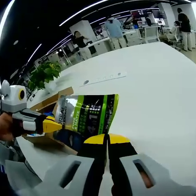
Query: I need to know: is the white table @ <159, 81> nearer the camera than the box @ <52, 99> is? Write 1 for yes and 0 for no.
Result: 1
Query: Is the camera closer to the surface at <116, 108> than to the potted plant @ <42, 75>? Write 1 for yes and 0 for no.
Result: 1
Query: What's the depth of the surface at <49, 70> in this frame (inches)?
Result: ~24.5 in
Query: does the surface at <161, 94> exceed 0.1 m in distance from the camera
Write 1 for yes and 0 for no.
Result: 1
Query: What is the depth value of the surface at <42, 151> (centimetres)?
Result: ~28.4 cm
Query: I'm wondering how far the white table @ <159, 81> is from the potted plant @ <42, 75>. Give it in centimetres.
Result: ~81.9 cm
